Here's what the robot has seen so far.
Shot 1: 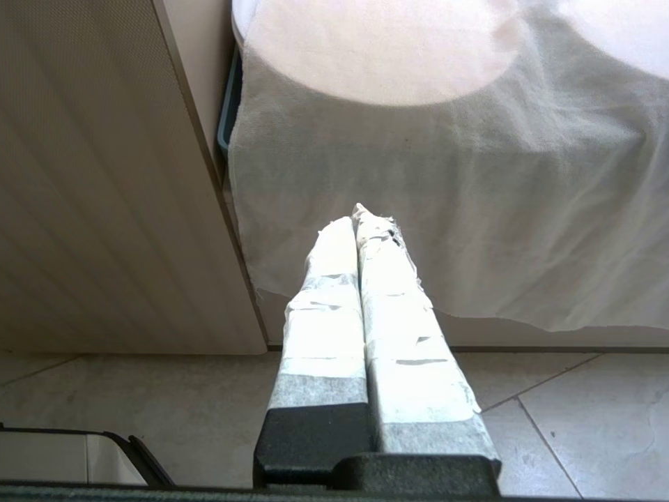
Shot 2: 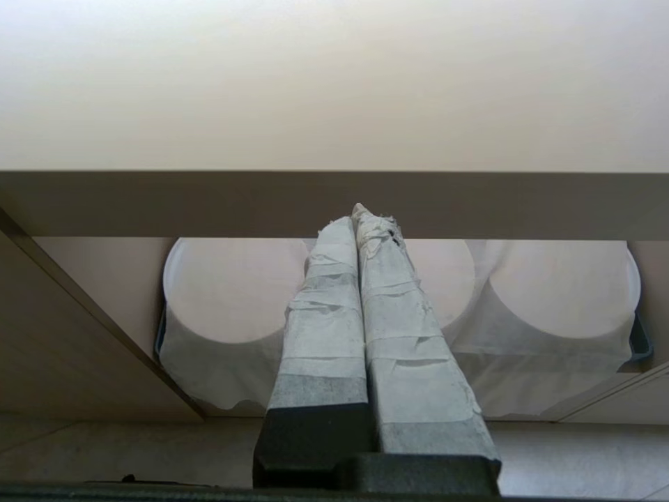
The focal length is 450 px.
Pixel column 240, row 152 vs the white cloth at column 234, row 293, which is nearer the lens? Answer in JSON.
{"value": "pixel column 240, row 152"}
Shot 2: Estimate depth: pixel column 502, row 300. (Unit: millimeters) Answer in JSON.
{"value_mm": 706}
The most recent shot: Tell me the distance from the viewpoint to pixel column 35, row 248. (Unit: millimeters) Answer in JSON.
{"value_mm": 398}
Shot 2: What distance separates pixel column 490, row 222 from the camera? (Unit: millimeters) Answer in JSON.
{"value_mm": 358}
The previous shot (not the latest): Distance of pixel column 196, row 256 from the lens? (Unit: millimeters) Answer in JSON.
{"value_mm": 422}
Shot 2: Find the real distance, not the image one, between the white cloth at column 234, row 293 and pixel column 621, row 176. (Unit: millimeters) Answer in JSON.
{"value_mm": 552}
